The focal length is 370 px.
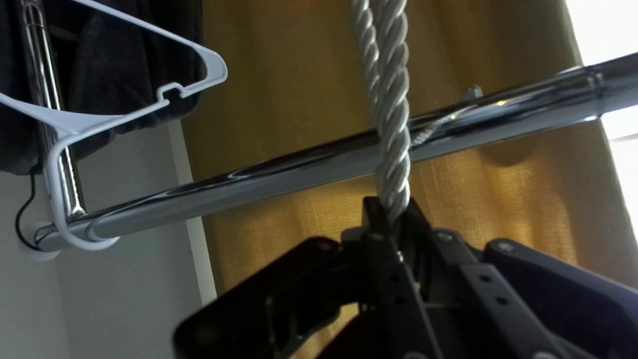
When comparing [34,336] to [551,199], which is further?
[34,336]

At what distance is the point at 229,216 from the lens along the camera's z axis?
94.0cm

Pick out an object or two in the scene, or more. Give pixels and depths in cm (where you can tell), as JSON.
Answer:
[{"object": "top rail", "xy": [299, 172], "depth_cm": 21.2}, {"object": "white rope", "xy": [394, 110]}]

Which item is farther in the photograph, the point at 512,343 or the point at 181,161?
the point at 181,161

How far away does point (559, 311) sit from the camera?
4.06 inches

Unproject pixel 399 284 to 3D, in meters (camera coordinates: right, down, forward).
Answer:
(0.020, 0.027, 0.094)

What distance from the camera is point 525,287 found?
110mm

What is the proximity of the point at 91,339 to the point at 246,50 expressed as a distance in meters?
1.13

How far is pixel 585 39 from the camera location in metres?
0.71

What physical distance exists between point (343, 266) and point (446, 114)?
0.10 m

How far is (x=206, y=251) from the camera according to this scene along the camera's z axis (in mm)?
976

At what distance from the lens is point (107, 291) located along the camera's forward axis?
1260 mm

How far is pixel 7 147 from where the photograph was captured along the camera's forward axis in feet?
1.03

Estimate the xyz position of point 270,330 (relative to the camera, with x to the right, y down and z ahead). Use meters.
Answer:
(-0.012, 0.035, 0.086)

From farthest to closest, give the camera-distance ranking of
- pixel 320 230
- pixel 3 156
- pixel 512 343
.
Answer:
pixel 320 230
pixel 3 156
pixel 512 343

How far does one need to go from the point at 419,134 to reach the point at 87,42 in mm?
363

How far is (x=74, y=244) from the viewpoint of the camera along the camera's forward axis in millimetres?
295

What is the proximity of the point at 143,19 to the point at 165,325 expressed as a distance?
1012 millimetres
